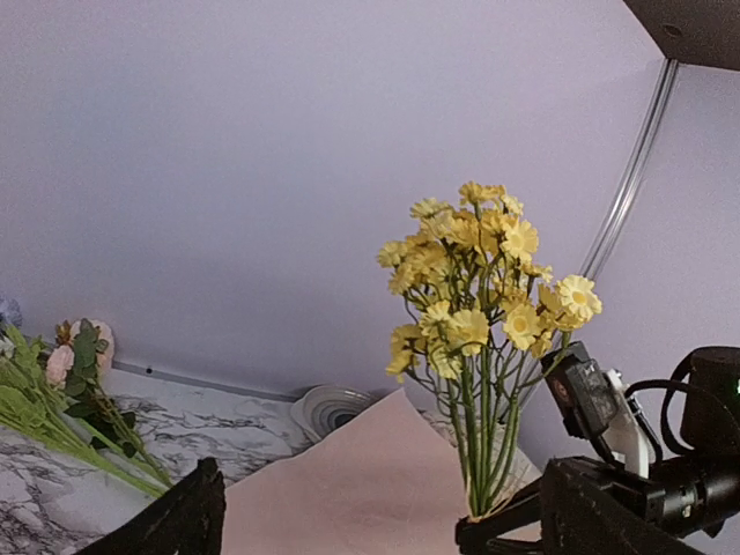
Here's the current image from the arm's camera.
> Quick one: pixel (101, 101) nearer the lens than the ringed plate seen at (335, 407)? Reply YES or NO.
YES.
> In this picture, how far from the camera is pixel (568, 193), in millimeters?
685 mm.
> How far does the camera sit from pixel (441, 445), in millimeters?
633 mm.
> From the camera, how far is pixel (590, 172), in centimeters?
68.7 cm.
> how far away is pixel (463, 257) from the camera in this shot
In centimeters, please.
20.1 cm.
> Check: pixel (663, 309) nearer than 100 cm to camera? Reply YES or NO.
YES.
